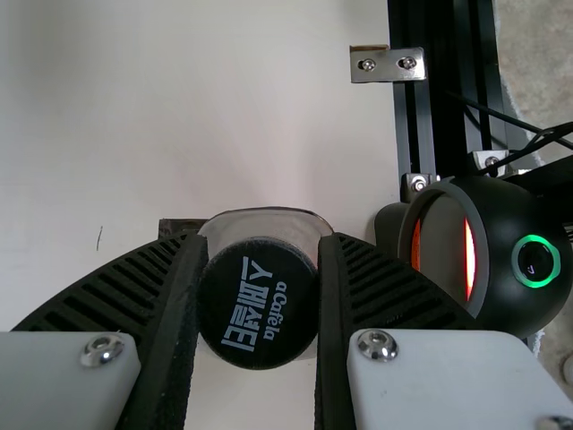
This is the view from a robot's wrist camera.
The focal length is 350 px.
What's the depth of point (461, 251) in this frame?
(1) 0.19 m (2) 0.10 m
1
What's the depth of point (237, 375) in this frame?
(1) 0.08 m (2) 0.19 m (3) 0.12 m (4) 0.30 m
4
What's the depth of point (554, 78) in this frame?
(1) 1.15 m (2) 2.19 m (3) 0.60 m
1
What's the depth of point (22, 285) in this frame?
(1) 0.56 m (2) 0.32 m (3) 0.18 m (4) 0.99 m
2
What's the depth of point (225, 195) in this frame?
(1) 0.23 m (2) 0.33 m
2
